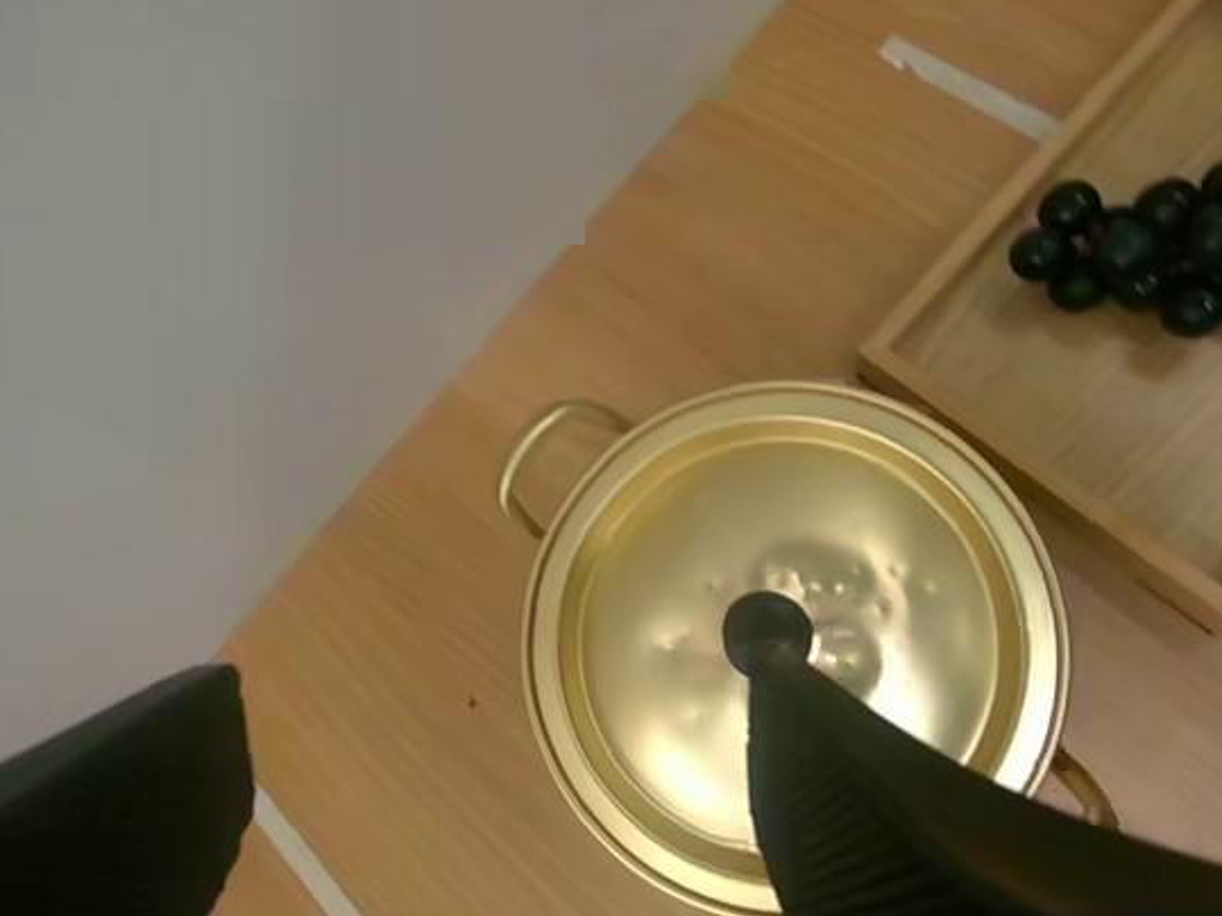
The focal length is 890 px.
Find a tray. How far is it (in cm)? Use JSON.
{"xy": [1166, 443], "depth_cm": 31.9}
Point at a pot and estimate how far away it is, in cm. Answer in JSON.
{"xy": [819, 493], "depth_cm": 29.0}
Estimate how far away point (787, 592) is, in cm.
28.1
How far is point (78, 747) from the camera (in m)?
0.087
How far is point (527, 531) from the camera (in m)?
0.392
